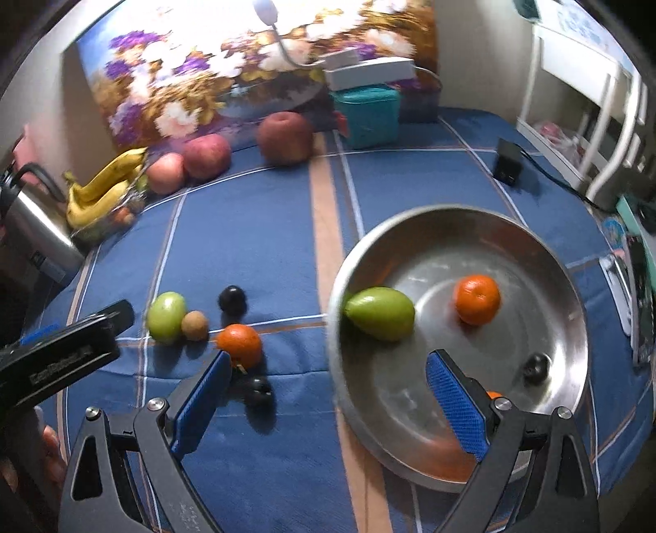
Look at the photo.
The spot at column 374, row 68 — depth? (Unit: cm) 22.5 cm
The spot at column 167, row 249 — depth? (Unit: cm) 27.2 cm
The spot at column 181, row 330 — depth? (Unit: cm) 19.9 cm
